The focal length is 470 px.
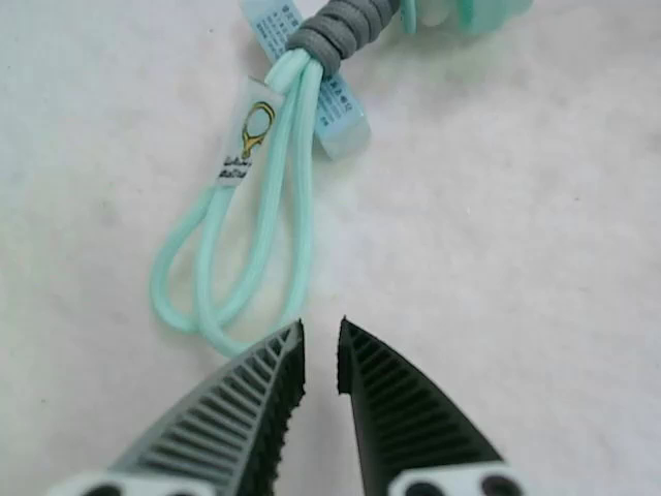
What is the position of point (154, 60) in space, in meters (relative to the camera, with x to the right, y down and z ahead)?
(-0.083, -0.089, 0.220)

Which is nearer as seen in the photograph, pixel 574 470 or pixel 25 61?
pixel 574 470

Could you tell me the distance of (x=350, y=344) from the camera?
12.1cm

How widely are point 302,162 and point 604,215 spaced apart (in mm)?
112

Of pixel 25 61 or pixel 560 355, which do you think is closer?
pixel 560 355

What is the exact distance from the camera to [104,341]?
0.687 feet

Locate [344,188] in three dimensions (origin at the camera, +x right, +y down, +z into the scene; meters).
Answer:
(0.005, -0.026, 0.191)

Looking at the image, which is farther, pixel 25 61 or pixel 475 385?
pixel 25 61

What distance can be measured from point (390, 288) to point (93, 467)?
0.151 meters

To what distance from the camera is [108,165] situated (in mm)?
219

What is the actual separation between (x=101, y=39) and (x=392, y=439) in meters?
0.232

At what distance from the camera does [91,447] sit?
8.07 inches

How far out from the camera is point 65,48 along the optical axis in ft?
0.765

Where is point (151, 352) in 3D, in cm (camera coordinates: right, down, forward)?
(-7.8, 4.4, 20.3)

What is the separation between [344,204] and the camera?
191 mm

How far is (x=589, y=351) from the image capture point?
6.42 inches

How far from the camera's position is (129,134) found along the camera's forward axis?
0.219m

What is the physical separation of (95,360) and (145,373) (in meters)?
0.026

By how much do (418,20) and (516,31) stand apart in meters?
0.038

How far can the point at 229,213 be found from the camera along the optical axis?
203 millimetres

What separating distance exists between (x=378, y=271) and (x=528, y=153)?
0.235 ft
